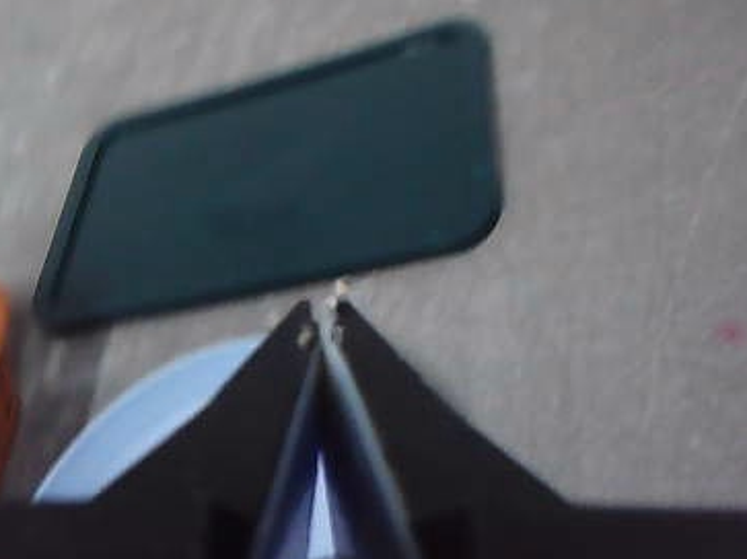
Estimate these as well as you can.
What's the planar correction from the current tool axis to the plate at <145, 426>? (Unit: centimeters) Roughly is fine. -> Move 8 cm to the left and 19 cm down.
How much does the wrist need to advance for the fingertips to be even with the plate at <145, 426>? (Unit: centimeters) Roughly is fine. -> Roughly 23 cm ahead of the tips.
